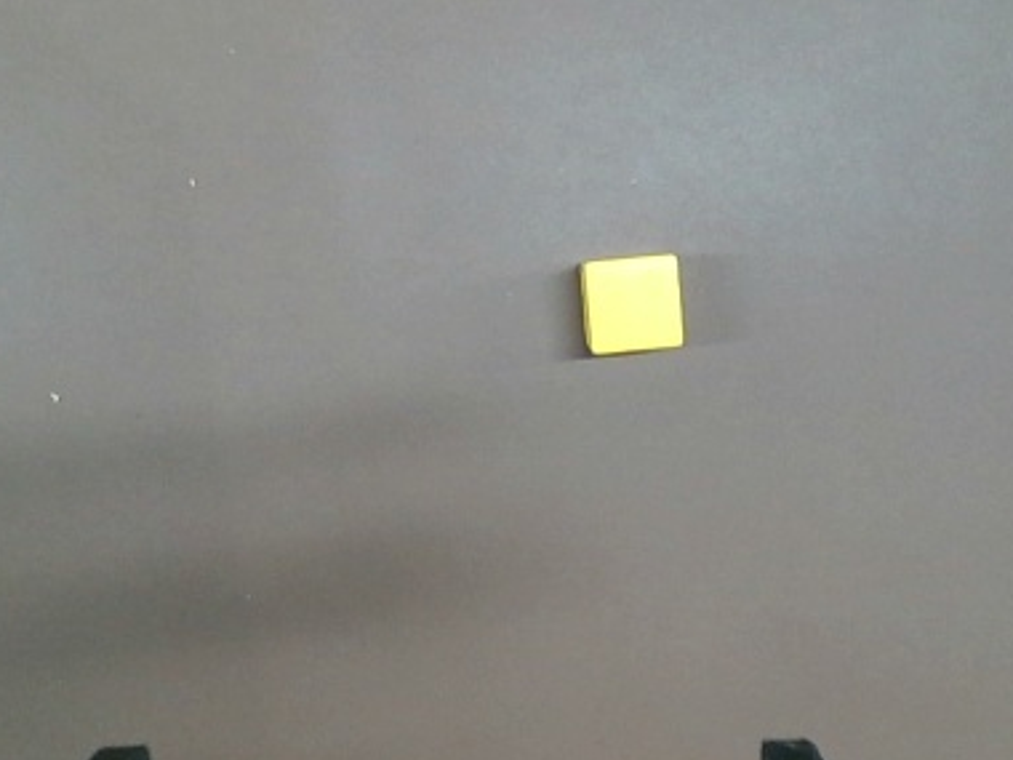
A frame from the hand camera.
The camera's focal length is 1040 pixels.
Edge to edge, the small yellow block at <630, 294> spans 5.5 centimeters.
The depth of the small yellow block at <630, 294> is 58.9 centimeters.
